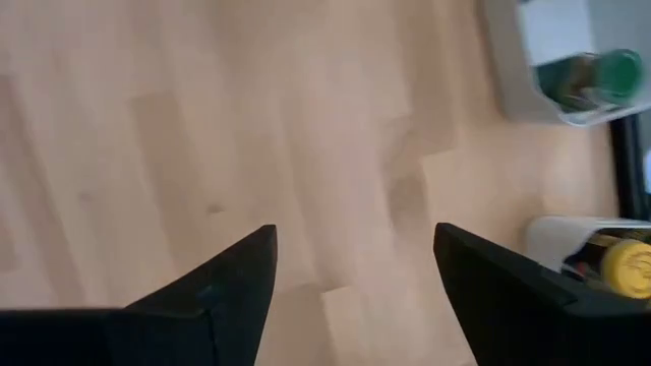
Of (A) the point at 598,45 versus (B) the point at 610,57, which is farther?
(A) the point at 598,45

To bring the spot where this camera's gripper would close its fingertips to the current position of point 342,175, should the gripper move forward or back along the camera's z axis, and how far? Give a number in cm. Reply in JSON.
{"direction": "forward", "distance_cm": 24.6}

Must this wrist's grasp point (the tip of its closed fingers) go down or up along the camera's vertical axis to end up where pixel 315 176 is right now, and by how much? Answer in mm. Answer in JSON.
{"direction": "up", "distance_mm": 25}

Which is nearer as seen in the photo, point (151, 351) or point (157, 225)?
point (151, 351)

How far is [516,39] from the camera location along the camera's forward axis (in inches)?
12.67

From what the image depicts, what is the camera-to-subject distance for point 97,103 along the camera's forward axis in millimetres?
317

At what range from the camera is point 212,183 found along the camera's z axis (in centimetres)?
33.8

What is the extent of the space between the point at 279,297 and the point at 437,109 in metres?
0.270

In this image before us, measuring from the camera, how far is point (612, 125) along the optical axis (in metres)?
0.387

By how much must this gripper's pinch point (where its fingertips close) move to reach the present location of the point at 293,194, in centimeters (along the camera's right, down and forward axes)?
(-4.4, -0.5, 24.1)

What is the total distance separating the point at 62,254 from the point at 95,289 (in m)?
0.047

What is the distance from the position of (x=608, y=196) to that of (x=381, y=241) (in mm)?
289

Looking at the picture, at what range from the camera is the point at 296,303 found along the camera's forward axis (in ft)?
1.189

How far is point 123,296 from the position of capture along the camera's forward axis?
1.110ft

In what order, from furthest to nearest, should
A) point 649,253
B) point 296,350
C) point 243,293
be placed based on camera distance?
point 296,350 → point 649,253 → point 243,293

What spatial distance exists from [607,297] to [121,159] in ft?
1.213

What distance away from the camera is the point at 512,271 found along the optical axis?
0.069 meters

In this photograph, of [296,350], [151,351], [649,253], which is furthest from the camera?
[296,350]

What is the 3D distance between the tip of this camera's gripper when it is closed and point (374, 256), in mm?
271

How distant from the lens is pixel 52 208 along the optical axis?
321 mm

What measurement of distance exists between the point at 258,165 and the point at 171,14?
0.168 metres

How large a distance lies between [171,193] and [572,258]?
0.407 m

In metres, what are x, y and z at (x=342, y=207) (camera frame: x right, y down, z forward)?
(0.019, 0.028, 0.359)

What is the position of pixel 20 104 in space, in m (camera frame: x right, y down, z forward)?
(-0.288, -0.074, 0.309)

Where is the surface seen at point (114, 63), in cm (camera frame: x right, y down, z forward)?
(-20.4, -11.5, 31.6)

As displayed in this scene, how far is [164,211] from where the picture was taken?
1.099 ft

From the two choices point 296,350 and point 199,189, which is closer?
point 199,189
